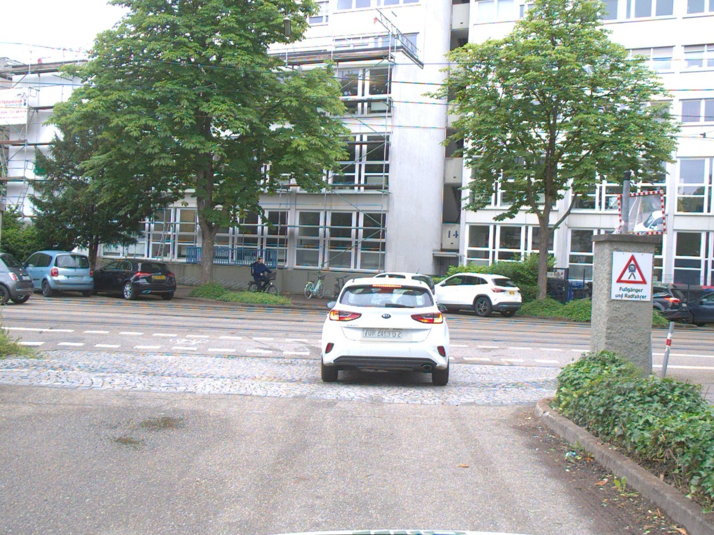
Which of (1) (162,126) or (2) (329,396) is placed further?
(1) (162,126)

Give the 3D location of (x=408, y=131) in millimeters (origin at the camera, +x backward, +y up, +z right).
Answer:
(-36759, 6641, 2618)

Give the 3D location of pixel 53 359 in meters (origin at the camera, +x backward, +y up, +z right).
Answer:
(-11.53, -1.39, -4.81)

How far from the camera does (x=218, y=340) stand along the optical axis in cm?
1508

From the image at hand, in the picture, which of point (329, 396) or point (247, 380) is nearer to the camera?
point (329, 396)

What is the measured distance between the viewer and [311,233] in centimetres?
3936

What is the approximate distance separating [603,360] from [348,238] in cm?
2909

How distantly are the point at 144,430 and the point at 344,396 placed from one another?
9.13 ft

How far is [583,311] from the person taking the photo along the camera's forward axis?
2715cm

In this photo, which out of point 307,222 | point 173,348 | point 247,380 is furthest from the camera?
point 307,222

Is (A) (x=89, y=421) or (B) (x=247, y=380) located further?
(B) (x=247, y=380)

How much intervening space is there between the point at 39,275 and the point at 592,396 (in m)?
18.5

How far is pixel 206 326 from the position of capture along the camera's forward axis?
17407 millimetres

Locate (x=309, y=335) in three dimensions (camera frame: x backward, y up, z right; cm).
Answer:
(-1663, -148, -110)

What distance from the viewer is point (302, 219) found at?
125 ft

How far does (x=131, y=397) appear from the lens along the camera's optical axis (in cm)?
784

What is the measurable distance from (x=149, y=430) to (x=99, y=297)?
73.3 ft

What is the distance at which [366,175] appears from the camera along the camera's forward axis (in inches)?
1426

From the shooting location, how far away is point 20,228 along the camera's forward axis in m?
35.3

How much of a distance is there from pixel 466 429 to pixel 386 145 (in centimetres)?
2877

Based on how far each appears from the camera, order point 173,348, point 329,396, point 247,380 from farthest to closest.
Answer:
point 173,348 → point 247,380 → point 329,396

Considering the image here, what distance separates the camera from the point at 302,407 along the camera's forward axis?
783cm

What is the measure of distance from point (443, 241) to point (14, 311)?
27.4 metres
